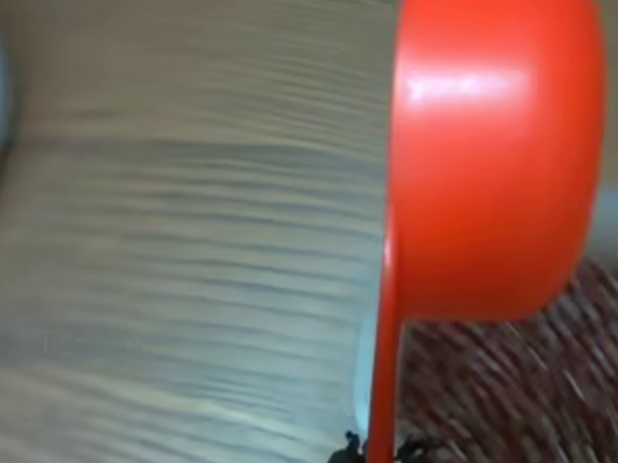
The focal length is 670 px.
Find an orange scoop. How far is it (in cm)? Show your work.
Location: (495, 153)
Edge pixels: (385, 249), (575, 263)
Apparent span = √((575 − 385)² + (263 − 249)²) = 191 px
Actual span ≈ 2.9 cm
Distance = focal length × actual span / apparent span = 670 × 2.9 / 191 = 10.2 cm
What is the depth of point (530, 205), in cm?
9.6
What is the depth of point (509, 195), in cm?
9.6
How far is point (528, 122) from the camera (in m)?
0.095
